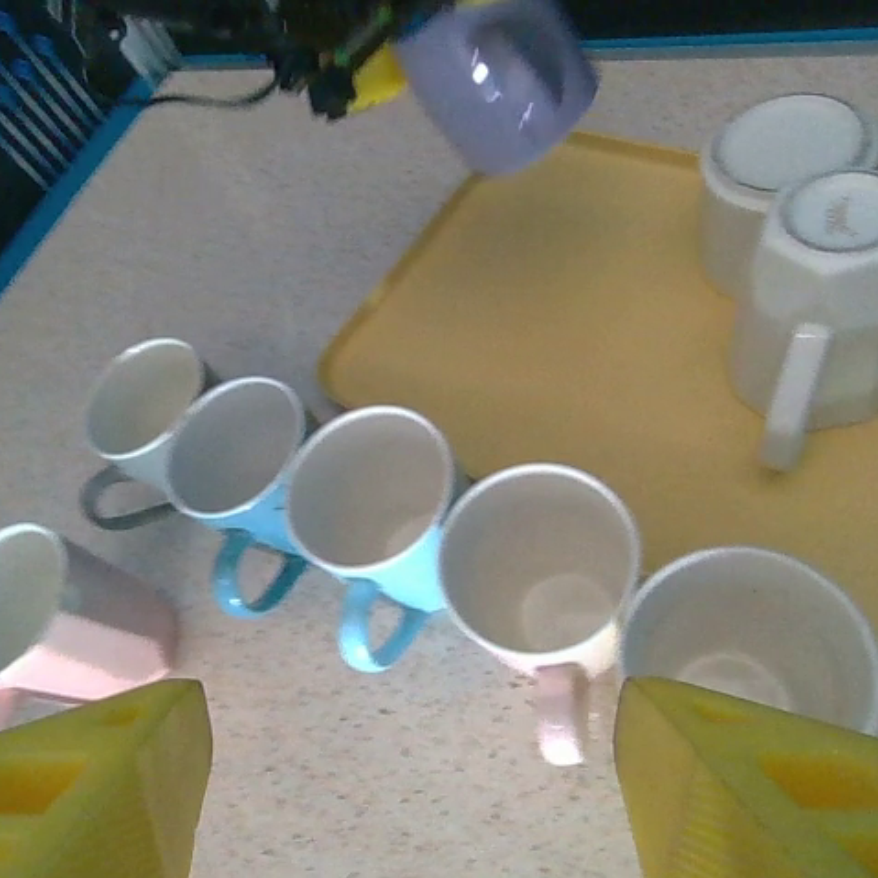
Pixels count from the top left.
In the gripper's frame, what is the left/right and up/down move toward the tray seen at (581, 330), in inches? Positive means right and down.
[4.3, 2.4]
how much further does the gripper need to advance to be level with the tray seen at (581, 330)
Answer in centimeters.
36.5
